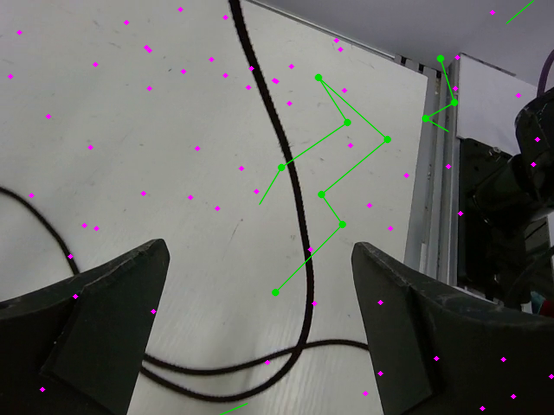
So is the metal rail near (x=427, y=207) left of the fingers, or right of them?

right

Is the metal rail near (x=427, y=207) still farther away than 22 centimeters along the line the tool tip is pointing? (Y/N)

N

